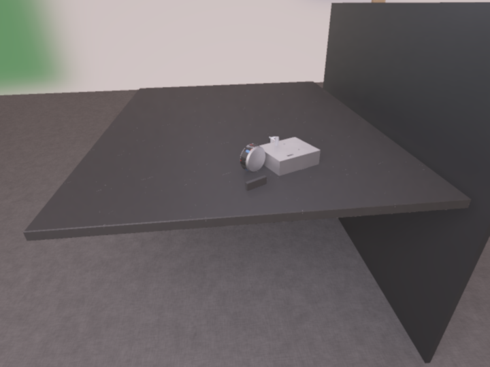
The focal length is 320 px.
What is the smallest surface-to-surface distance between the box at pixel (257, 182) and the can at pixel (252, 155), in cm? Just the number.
6.2
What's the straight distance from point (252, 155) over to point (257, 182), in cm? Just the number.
9.7
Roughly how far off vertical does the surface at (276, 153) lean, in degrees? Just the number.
89
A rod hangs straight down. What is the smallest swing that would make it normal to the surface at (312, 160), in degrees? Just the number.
90
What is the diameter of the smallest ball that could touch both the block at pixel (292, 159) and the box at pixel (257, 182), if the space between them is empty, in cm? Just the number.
6.2
